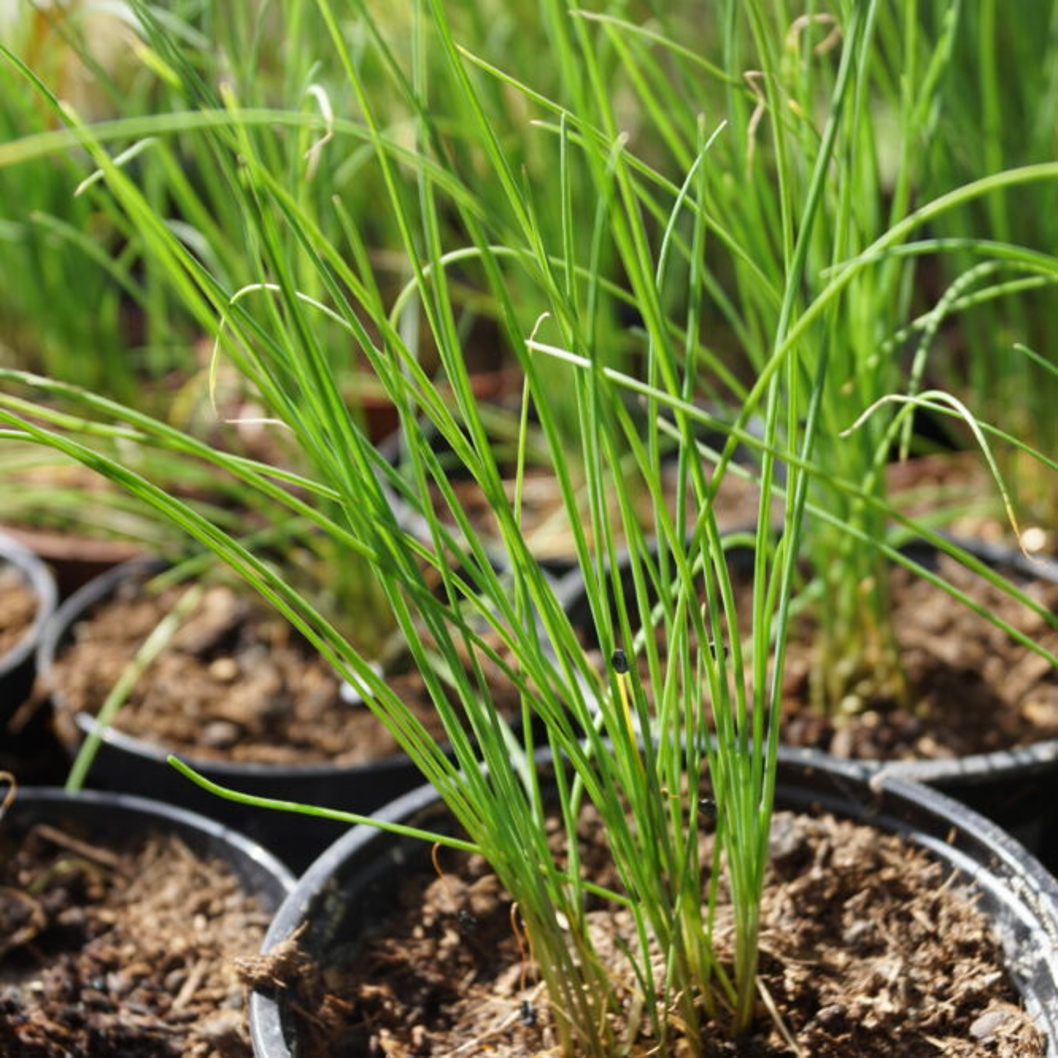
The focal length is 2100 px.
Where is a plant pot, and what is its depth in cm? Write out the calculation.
Pixel: (242, 777)
Opposite edges: (38, 660), (343, 825)
Apparent span = sqrt((343 - 38)**2 + (825 - 660)**2) = 347 px
Actual span ~ 6.5 cm
Distance = focal length * actual span / apparent span = 2100 * 6.5 / 347 = 39.3 cm
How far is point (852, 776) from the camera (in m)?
0.340
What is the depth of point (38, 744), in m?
0.460
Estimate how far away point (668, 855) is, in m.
0.295
